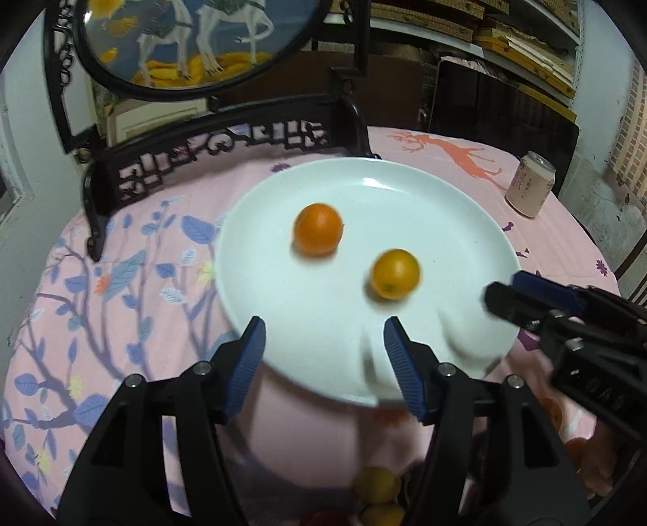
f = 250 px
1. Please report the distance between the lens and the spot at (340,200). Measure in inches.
approximately 10.0 in
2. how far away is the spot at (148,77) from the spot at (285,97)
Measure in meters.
approximately 0.174 m
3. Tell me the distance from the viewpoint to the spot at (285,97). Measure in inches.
approximately 10.5 in
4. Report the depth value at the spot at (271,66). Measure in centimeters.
approximately 22.5 cm
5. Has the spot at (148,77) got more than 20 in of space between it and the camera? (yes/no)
no
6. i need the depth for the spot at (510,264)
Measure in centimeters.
approximately 17.4 cm
